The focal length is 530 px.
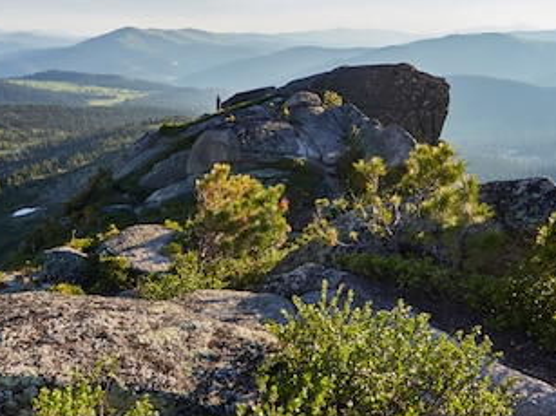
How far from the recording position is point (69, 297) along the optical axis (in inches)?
377

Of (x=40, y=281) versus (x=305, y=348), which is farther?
(x=40, y=281)

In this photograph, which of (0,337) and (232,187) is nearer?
(0,337)

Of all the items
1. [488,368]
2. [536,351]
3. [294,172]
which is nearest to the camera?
[488,368]

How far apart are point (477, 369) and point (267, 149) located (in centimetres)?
5269

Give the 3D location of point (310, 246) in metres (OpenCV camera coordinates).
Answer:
(1.08, 1.46, 19.70)

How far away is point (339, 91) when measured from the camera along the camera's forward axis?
254 feet

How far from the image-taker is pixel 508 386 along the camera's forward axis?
7.54 meters

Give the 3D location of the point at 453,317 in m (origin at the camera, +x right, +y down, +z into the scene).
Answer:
(4.48, 2.92, 14.53)

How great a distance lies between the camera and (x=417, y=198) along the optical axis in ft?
68.9

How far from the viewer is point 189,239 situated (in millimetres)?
27532

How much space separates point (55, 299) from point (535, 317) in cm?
1090

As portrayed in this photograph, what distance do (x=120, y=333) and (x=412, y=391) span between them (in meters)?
4.36

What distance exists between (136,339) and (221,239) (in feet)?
53.2

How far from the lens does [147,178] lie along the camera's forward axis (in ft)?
213

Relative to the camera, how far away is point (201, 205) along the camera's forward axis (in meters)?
27.8

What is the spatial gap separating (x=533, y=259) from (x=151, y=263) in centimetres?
1640

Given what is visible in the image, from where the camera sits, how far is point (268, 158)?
5833 centimetres

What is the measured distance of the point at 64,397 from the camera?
5.52 meters

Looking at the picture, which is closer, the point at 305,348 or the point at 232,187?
the point at 305,348

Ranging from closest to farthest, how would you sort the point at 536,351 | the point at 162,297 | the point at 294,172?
the point at 536,351, the point at 162,297, the point at 294,172

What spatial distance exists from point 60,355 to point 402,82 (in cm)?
7303

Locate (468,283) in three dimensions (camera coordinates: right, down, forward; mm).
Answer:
(4991, 2084, 15101)
